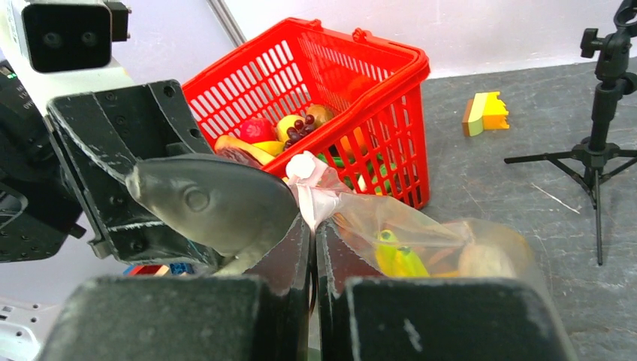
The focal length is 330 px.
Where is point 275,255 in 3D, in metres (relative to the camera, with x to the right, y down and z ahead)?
(-0.012, 0.021, 0.094)

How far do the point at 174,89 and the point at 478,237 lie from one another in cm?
39.2

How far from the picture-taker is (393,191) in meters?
0.44

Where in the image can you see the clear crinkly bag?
[451, 233]

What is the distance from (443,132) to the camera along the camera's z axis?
0.59m

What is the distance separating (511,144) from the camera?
1.668 ft

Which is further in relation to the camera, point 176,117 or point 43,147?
point 43,147

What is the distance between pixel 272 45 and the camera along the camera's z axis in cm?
66.4

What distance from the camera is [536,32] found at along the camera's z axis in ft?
1.93

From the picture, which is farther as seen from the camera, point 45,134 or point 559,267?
point 559,267

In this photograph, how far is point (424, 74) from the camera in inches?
13.15

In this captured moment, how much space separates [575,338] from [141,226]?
0.40 m

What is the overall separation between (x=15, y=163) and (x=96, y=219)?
103 mm

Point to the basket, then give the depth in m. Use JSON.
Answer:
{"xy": [248, 83], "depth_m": 0.693}

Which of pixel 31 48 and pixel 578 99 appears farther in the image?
pixel 578 99

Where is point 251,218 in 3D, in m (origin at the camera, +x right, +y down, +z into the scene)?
(-0.029, 0.016, 0.146)

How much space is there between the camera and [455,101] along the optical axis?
63.6 centimetres

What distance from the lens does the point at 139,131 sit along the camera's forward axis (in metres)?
0.20

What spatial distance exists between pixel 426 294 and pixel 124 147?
18.8 cm
